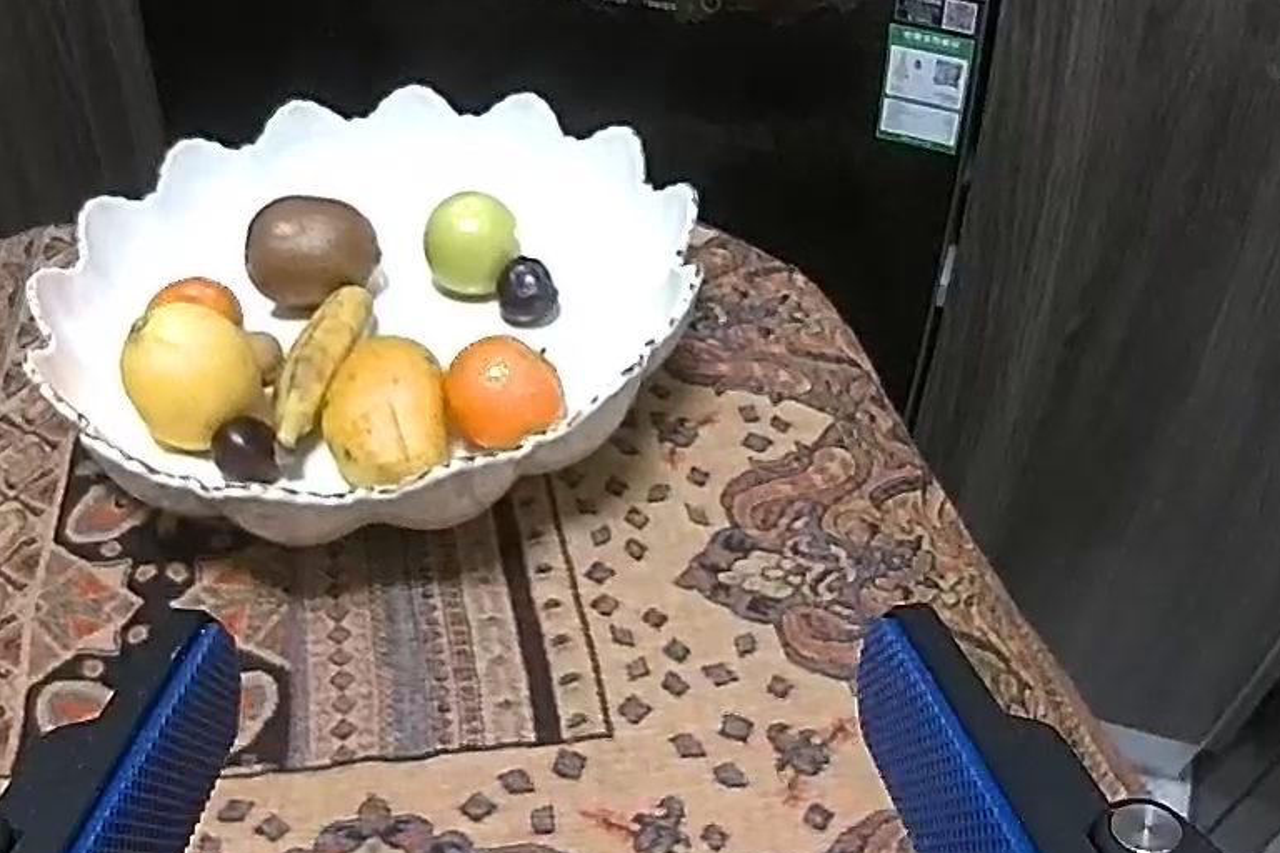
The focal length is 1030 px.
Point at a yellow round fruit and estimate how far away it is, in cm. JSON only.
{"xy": [189, 377], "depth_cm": 37.8}
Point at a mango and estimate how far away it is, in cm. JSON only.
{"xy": [382, 409], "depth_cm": 38.1}
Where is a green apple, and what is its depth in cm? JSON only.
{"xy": [472, 240], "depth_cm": 46.6}
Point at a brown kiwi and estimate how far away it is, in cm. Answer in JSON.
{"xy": [310, 250], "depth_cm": 45.9}
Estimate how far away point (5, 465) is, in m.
0.419
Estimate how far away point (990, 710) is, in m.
0.091
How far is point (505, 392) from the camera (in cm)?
38.0
